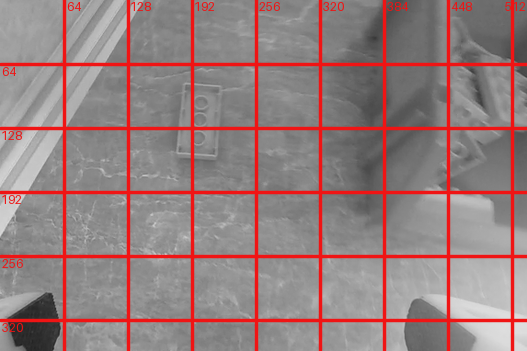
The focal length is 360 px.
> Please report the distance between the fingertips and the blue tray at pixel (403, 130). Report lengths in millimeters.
186 mm
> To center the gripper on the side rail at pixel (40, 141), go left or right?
left
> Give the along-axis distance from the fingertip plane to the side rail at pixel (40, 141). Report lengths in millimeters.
211 mm
